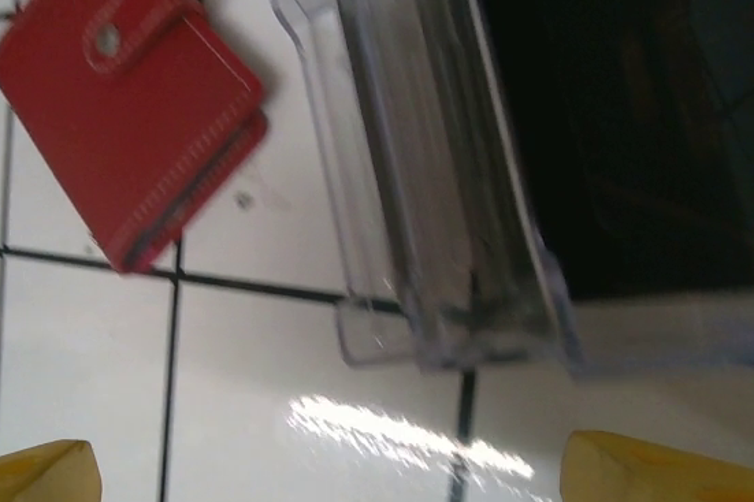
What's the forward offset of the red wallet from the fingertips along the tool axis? Estimated 11.1 centimetres.
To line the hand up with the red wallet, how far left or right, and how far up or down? Slide 6.2 centimetres to the left and 4.5 centimetres up.
